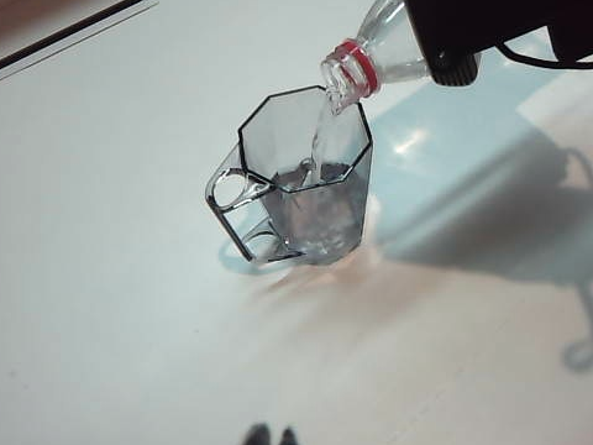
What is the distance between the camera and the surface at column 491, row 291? 37.2 cm or so.
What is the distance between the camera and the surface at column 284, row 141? 37.5 cm or so.
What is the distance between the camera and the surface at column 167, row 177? 46.2 cm or so.
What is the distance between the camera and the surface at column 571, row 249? 37.9 cm or so.
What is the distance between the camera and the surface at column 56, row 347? 39.6 cm or so.
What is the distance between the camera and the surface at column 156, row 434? 35.5 cm or so.
